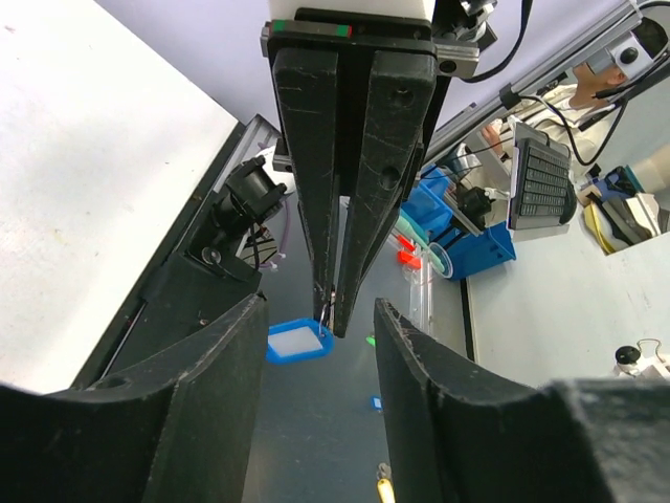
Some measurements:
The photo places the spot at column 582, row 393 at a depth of 3.3 centimeters.
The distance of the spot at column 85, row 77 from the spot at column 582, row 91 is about 79.2 centimeters.
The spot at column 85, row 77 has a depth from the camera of 61.1 centimeters.
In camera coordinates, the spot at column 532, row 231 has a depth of 75.7 centimeters.
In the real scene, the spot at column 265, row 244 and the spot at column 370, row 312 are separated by 26.5 centimeters, point to point.
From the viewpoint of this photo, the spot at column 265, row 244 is 71.7 centimeters away.
